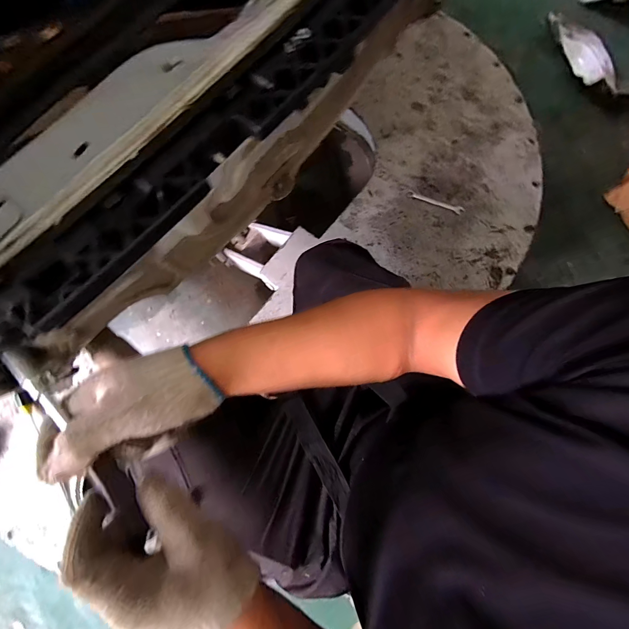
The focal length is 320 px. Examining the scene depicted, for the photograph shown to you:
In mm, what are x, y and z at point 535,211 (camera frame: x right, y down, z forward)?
(636, -297, 924)

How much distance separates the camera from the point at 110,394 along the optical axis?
0.815 ft

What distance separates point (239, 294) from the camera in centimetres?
145.0

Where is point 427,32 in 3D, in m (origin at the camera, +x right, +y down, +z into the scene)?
(0.378, -0.945, 1.077)

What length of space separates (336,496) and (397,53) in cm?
129.0

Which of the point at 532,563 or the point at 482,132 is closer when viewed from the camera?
the point at 532,563

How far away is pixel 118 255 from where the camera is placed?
0.837 ft

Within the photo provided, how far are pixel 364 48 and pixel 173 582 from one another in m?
0.756

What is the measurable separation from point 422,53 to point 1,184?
126.2cm

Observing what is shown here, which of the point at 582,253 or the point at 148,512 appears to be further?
the point at 582,253

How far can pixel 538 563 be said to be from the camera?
0.168 m

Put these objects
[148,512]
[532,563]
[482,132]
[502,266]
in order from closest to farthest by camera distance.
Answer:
[532,563] → [148,512] → [502,266] → [482,132]

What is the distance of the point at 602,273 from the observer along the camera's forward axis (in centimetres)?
136.4

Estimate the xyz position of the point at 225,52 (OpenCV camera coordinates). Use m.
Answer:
(-0.075, -0.220, 0.270)

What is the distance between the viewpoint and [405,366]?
1.142 ft

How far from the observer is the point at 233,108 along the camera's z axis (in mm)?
276

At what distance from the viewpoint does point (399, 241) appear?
36.15 inches

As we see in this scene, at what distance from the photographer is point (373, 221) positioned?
3.058 ft

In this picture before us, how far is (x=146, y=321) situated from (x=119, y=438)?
134.2cm

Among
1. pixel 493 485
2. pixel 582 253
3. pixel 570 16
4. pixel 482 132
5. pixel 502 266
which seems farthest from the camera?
pixel 570 16

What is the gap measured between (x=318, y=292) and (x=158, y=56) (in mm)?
405

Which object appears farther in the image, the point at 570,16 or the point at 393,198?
the point at 570,16

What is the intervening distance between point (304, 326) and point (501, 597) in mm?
230
